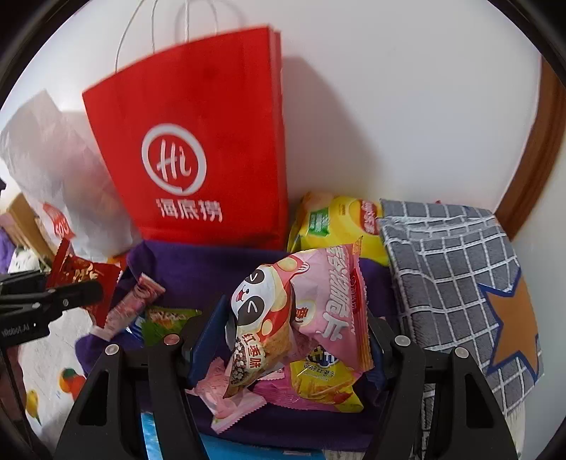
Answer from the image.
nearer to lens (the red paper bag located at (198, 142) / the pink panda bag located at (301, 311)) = The pink panda bag
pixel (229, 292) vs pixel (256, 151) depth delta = 79 millimeters
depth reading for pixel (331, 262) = 102 millimeters
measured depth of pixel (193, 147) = 176 millimeters
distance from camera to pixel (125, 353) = 61 millimeters
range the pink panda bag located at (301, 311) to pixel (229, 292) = 186 millimeters
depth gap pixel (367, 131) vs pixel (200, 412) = 111 millimeters
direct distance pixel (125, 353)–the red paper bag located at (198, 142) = 175 millimeters
